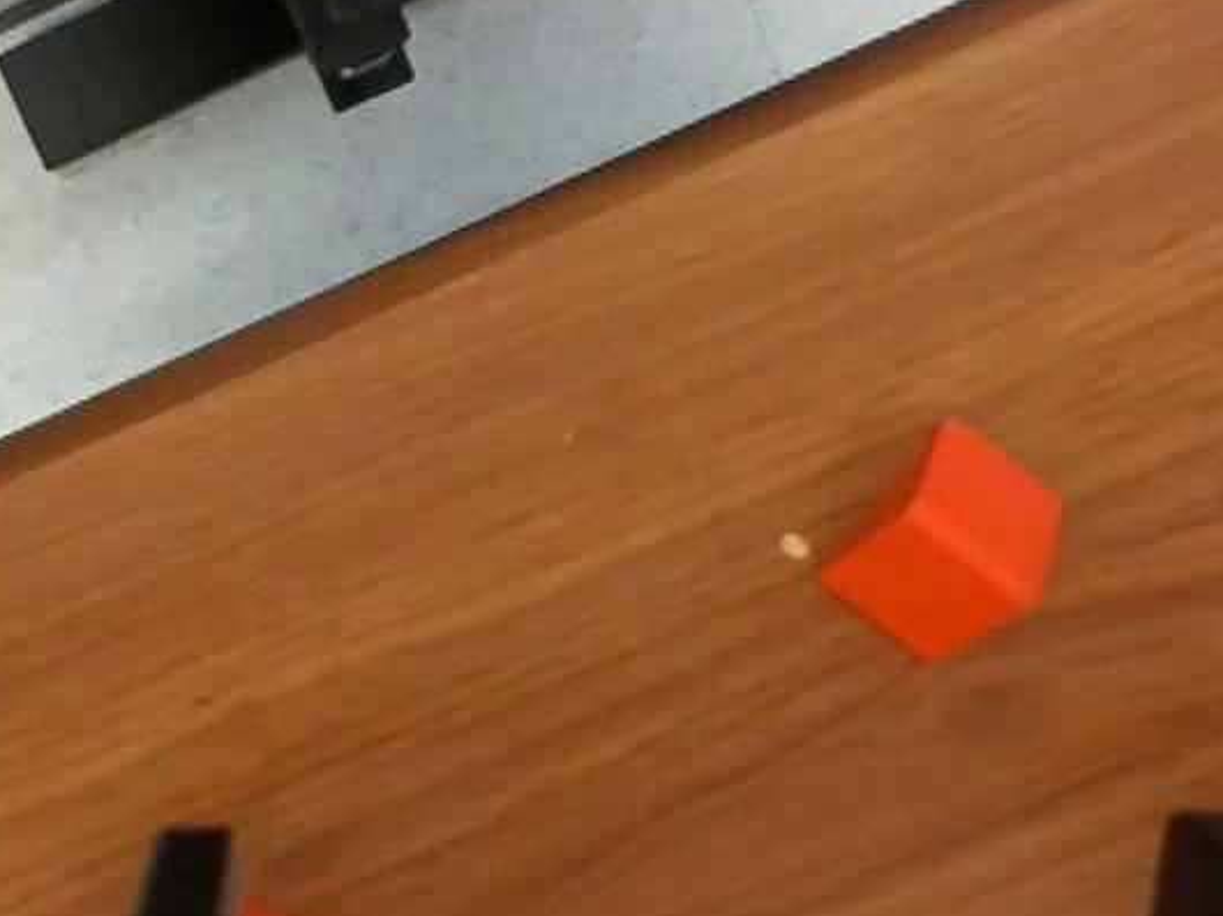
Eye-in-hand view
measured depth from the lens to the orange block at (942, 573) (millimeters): 307
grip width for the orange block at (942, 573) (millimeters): 33
